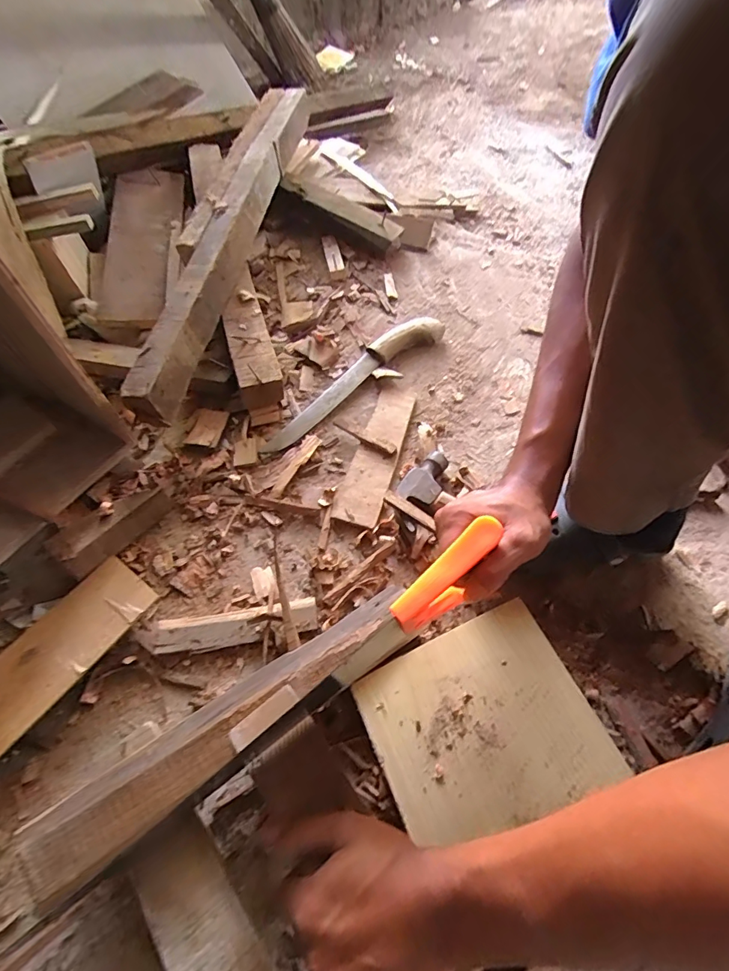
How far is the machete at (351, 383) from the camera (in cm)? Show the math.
Edges: (261, 449), (441, 322)
Actual span ≈ 34.1 cm
Apparent span = √((441 − 261)² + (449 − 322)²) = 220 px
Focal length ≈ 460 px
Distance = focal length × actual span ÷ apparent span = 460 × 34.1 ÷ 220 = 71.3 cm
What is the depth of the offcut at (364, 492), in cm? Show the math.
Edges: (376, 451), (350, 525)
Actual span ≈ 10.4 cm
Apparent span = √((376 − 350)² + (525 − 451)²) = 78 px
Distance = focal length × actual span ÷ apparent span = 460 × 10.4 ÷ 78 = 61.3 cm
